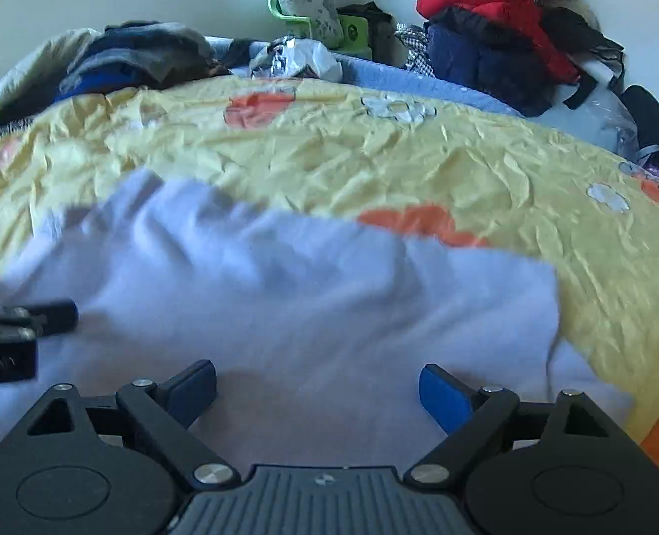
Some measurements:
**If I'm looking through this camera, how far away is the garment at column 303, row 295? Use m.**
Around 0.192 metres.

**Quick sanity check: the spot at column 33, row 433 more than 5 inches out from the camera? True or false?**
False.

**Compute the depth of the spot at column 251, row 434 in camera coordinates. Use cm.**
Around 13.2 centimetres.

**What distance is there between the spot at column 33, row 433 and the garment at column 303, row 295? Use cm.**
Around 14.8 centimetres.

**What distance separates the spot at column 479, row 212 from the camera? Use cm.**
Around 27.0 centimetres.

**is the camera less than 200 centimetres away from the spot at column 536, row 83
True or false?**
True.

